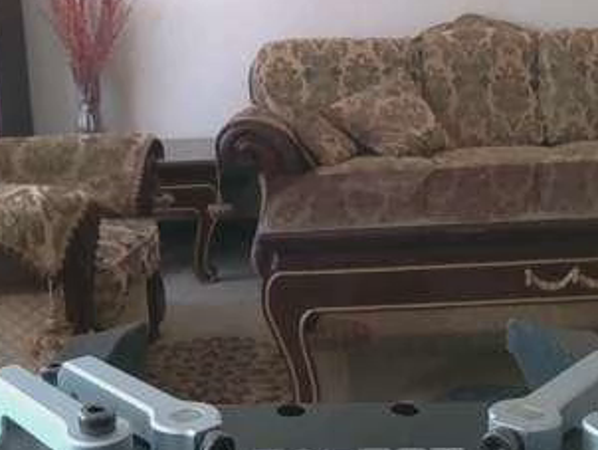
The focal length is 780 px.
How far from the camera would you say pixel (270, 367) is? (Unit: meters)
2.33

what depth is pixel (375, 320) at
(Unit: meters)
2.69

How far is it from pixel (101, 242) over to pixel (244, 60)? (Unit: meters)
1.99

Give me the range from the camera to pixel (428, 24). (Unit: meters)
3.78

Is it the case that pixel (551, 252) lies farther from the camera than pixel (309, 88)? Reply YES or NO.
NO

which is nearer, pixel (101, 242) or pixel (244, 60)
pixel (101, 242)

Could you work out the distance between pixel (270, 367) and pixel (309, 88)? (Unit: meters)
1.57

